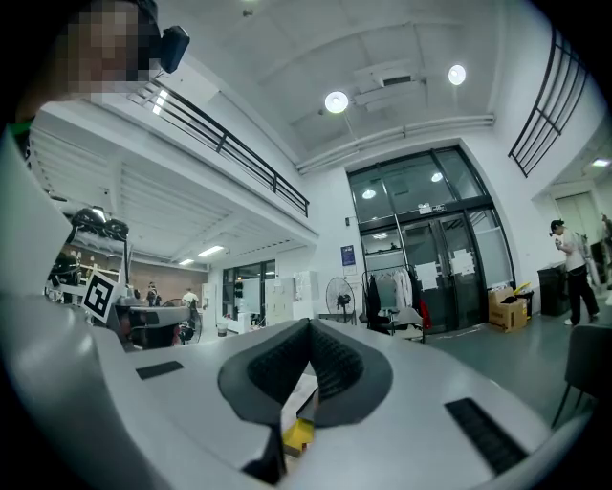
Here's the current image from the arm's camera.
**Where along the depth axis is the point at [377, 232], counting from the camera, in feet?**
11.1 feet

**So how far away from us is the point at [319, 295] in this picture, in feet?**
11.1 feet

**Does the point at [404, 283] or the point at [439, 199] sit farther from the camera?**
the point at [439, 199]

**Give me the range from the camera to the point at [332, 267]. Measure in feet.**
11.1 feet

